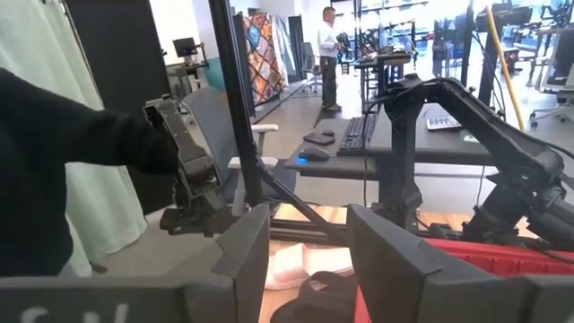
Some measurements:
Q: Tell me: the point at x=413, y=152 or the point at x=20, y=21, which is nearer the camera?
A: The point at x=413, y=152.
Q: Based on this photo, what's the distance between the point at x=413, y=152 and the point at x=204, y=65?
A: 528.6cm.
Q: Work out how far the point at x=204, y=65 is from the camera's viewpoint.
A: 529.4cm.
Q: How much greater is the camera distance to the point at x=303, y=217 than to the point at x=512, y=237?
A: 45.9cm.
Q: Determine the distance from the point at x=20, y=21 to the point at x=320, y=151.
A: 196.9cm.
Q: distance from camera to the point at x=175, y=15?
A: 522.1cm.
